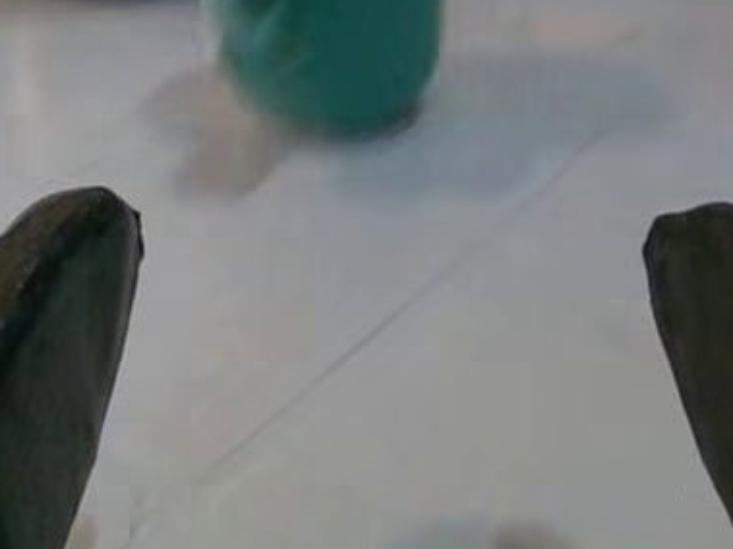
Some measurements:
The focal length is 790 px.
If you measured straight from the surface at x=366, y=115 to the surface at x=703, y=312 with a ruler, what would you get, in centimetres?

My estimate is 16.7 cm.

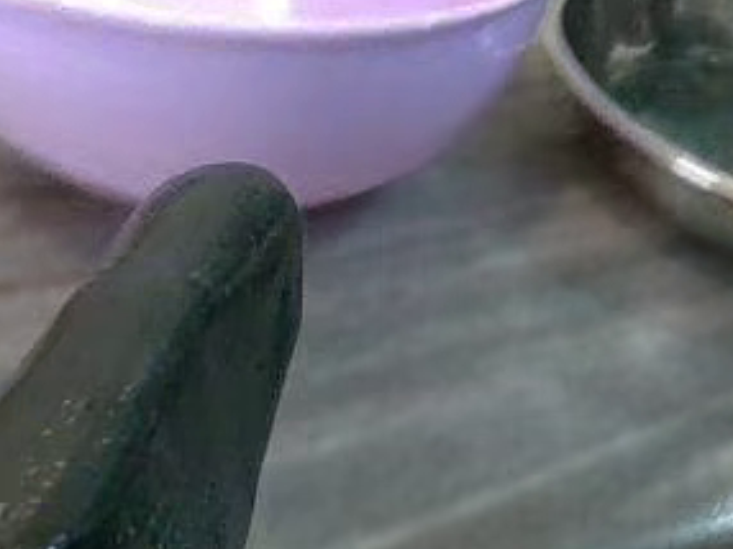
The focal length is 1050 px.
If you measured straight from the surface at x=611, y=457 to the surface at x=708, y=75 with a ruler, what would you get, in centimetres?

My estimate is 15.3 cm.

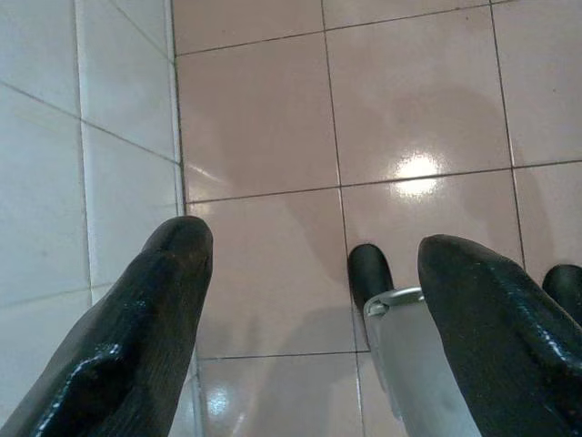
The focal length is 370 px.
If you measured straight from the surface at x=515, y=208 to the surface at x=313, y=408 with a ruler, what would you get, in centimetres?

My estimate is 48.6 cm.

